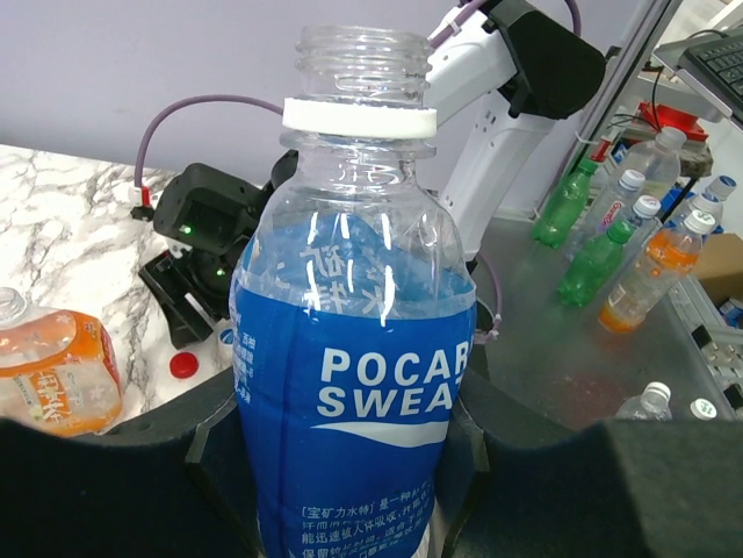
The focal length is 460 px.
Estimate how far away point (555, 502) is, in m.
0.045
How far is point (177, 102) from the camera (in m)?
0.684
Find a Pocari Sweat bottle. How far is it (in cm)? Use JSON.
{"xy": [352, 297], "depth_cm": 8.0}
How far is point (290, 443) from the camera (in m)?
0.086
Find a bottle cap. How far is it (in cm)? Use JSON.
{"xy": [700, 221], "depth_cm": 58.6}
